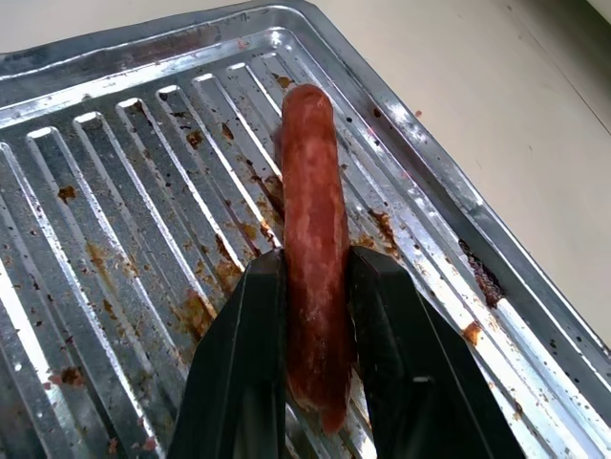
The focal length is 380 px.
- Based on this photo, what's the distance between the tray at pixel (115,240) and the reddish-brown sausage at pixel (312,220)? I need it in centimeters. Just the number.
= 5.9
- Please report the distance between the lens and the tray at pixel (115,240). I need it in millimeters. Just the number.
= 109
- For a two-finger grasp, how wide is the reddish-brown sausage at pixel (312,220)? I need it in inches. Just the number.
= 0.6
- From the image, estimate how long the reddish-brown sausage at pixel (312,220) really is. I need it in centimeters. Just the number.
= 9.3
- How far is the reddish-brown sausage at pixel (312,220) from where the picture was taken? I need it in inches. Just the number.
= 3.7
